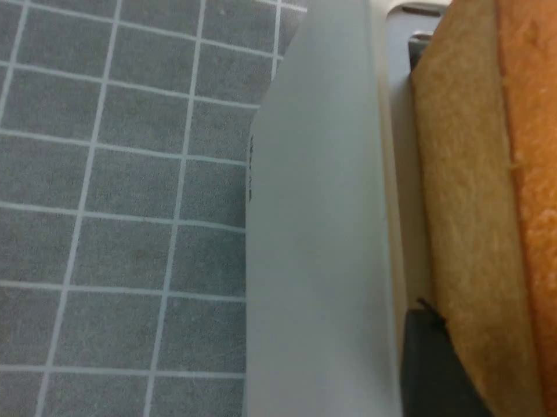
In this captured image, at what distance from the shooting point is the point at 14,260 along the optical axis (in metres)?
0.26

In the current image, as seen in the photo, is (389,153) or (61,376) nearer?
(389,153)

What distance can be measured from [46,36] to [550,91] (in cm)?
27.3

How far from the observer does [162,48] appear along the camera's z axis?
31.4cm

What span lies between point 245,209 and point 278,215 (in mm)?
73

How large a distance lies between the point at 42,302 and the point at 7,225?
0.04 meters

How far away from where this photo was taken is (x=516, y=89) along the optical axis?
10.8 centimetres

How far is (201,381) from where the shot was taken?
265mm

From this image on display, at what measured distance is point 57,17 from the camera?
30.3cm

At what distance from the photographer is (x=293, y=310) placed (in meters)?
0.20

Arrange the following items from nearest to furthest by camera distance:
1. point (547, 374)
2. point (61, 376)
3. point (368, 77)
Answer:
point (547, 374) → point (368, 77) → point (61, 376)

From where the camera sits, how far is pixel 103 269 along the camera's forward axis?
270 millimetres

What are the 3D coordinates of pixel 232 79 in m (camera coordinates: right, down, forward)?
(-0.027, -0.078, 0.321)

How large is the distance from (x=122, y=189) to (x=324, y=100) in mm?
144

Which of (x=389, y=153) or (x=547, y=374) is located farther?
(x=389, y=153)

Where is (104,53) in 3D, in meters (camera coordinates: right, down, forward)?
(-0.097, -0.087, 0.304)

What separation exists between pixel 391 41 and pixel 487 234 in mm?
71

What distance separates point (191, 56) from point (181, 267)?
0.13m

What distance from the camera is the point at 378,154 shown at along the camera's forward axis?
5.62 inches

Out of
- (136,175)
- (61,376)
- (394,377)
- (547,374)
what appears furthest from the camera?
(136,175)

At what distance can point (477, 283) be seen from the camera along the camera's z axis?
4.61 inches

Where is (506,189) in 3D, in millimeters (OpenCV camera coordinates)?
(48, -4, 107)

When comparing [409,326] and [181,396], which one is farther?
[181,396]
